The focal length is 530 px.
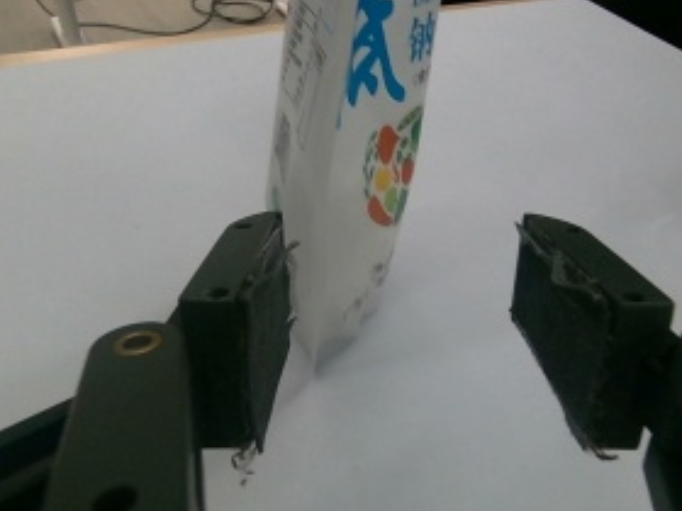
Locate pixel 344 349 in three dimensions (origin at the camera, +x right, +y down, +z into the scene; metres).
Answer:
(0.002, 0.037, 0.210)

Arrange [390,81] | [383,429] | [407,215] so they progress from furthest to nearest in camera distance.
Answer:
1. [407,215]
2. [383,429]
3. [390,81]

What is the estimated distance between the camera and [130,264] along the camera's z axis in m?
0.23

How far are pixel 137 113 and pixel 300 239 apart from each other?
0.18 m

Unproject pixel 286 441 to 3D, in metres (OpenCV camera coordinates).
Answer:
(-0.019, 0.064, 0.180)

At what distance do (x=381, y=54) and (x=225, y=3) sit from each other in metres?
2.05

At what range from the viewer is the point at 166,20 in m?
1.82

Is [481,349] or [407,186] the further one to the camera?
[481,349]

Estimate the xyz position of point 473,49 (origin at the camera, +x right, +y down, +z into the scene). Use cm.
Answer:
(10.7, -16.6, 42.4)

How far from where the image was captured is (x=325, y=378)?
19.9cm

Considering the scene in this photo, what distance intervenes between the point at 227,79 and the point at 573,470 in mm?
290

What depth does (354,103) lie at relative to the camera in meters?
0.15

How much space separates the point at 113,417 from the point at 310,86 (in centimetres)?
11.3

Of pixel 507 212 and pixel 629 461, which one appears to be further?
pixel 507 212

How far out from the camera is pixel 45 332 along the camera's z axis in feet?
0.65

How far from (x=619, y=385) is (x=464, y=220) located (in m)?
0.20

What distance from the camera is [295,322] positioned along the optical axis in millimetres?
198

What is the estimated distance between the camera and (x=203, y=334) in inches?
3.10

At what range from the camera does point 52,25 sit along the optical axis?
165.9 cm

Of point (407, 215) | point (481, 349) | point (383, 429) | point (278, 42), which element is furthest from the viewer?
point (278, 42)

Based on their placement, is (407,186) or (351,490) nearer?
(351,490)

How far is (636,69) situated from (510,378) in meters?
0.37

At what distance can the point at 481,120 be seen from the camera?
348 mm
